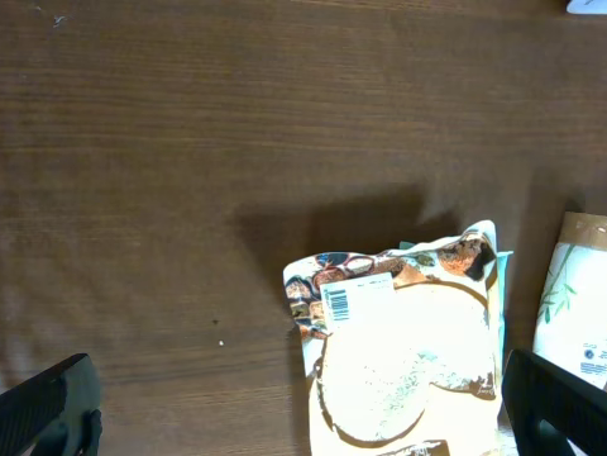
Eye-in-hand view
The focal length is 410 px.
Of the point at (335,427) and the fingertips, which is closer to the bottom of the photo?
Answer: The point at (335,427).
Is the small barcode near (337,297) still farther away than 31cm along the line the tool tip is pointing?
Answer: No.
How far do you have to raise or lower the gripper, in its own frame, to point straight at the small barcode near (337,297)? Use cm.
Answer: down: 9.0
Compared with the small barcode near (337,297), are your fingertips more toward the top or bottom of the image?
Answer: Bottom.
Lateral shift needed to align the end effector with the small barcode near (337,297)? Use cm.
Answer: right: 2.4
